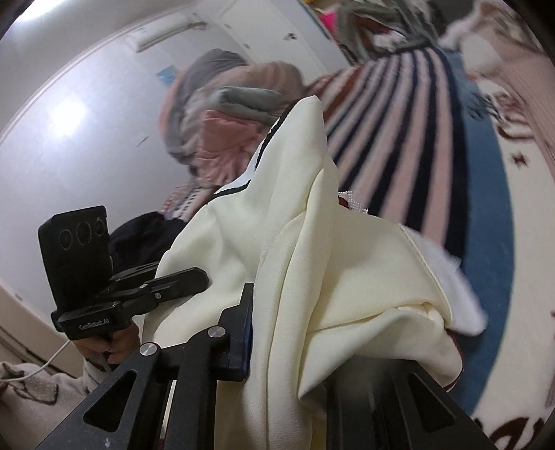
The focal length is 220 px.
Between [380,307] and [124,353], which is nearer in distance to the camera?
[380,307]

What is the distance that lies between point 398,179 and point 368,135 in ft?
0.595

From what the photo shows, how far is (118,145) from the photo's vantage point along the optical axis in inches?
71.45

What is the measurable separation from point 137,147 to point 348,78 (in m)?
2.181

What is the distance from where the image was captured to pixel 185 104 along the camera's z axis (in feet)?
2.236

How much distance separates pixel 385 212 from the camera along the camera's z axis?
0.275 m

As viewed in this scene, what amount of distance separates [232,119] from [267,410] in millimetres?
649

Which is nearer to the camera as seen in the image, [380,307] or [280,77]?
[380,307]

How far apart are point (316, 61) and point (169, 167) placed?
241.0 centimetres

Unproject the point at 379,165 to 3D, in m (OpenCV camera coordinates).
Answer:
(0.178, -0.104, 0.347)

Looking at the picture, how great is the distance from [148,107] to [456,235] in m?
2.834

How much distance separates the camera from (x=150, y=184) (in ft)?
6.900

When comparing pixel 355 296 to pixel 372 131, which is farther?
pixel 372 131

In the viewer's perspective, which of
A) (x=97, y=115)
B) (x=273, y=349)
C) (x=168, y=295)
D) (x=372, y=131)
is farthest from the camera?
(x=97, y=115)

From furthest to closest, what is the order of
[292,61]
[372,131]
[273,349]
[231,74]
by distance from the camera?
[292,61], [231,74], [372,131], [273,349]

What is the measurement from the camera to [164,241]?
42.0cm

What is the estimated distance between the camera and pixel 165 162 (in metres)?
2.207

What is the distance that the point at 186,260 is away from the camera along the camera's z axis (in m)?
0.143

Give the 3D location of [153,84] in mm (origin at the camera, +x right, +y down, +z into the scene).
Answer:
(-1473, -1740, 1996)

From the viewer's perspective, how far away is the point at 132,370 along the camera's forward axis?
0.046m

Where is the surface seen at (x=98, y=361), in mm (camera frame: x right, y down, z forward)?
(-174, 133, 132)

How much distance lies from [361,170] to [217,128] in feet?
1.388

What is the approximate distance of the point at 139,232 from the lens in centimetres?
41.8
